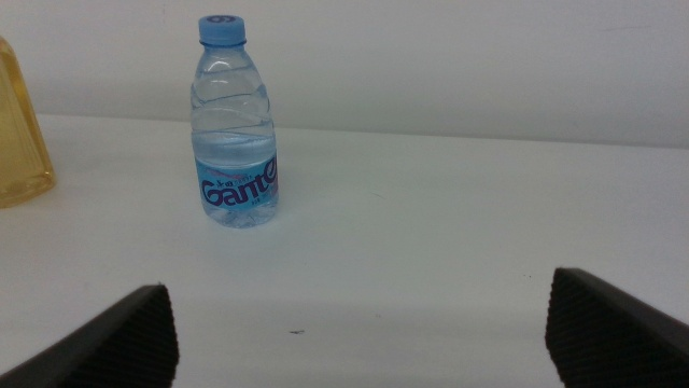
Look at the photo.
Along the direction of approach, how far does the bottle near (233,133) lie ahead of the tips? In millimetres, please. Number only. 259
How far across, left or right, is the bottle near (233,133) from the jaws? In millimetres, please. 90 left
